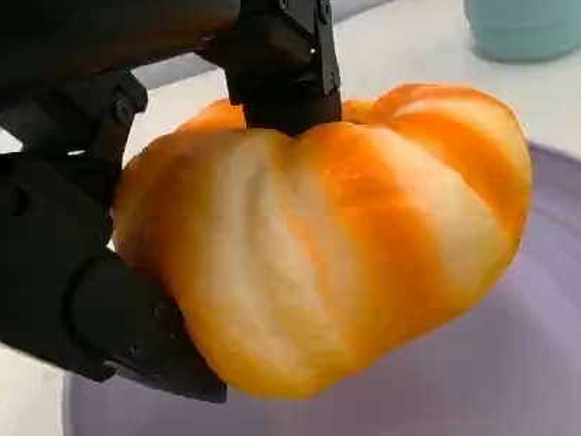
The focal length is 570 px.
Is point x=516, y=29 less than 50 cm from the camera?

Yes

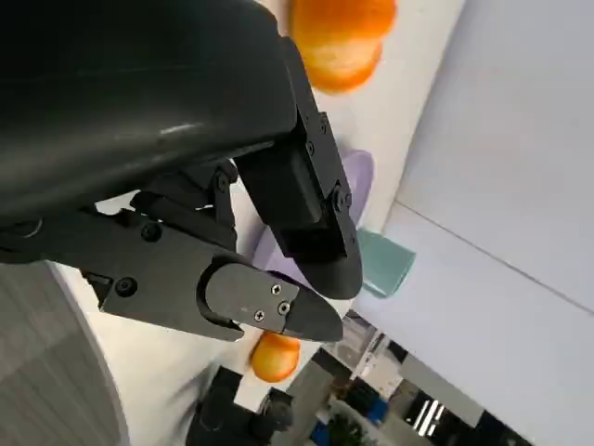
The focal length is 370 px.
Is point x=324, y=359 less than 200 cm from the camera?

No

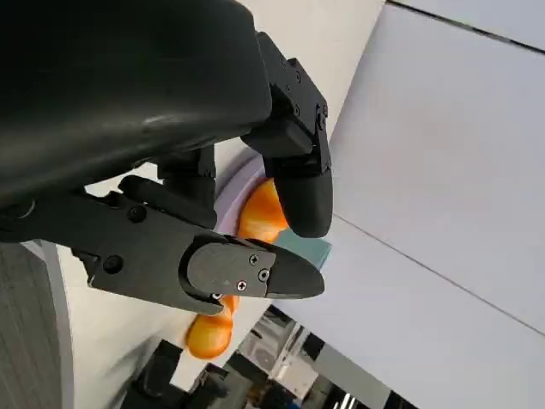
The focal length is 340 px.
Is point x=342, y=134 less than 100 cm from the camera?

Yes

